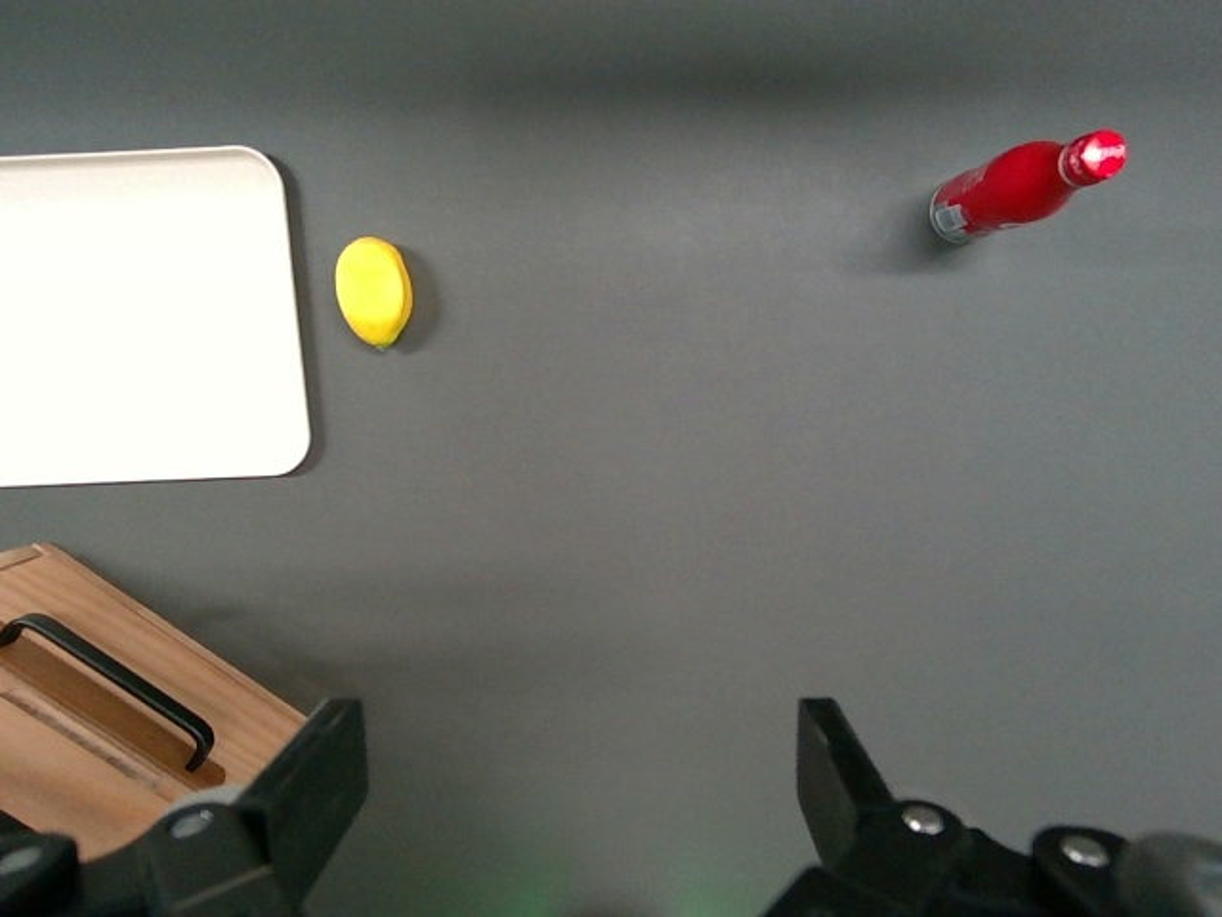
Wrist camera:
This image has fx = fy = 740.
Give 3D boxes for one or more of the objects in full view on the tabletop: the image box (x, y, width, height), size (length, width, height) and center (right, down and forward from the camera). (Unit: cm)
red bottle: [930, 130, 197, 115]; [4.8, 3.9, 19.3]; [27.2, -18.3, 50.7] cm

